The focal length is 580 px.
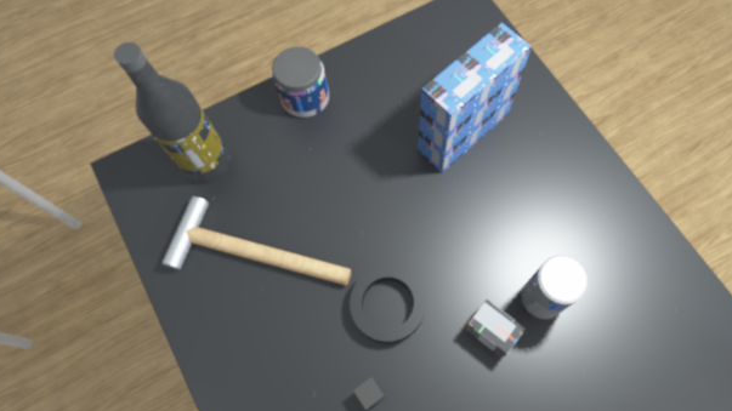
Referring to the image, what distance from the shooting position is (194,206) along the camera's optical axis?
3.011ft

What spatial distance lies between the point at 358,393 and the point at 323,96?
470mm

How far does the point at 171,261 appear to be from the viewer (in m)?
0.889

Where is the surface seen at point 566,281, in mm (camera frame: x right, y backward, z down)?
(263, -746, 100)

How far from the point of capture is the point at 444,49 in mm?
1029

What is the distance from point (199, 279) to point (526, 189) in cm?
52.8

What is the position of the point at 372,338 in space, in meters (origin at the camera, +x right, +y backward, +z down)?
(0.010, -0.842, 0.192)

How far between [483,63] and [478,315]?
354mm

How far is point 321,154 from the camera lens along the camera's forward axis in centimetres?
96.7

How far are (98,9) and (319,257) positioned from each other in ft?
6.080

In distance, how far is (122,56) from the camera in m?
0.691

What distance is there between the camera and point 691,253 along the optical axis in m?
0.871

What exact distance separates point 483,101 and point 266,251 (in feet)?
1.283

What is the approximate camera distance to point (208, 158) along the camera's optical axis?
0.894 metres

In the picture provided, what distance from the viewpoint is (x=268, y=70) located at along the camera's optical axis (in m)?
2.135

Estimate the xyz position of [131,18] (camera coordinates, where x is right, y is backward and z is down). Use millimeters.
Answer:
(-879, -2248, -706)

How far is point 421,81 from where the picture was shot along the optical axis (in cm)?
100.7
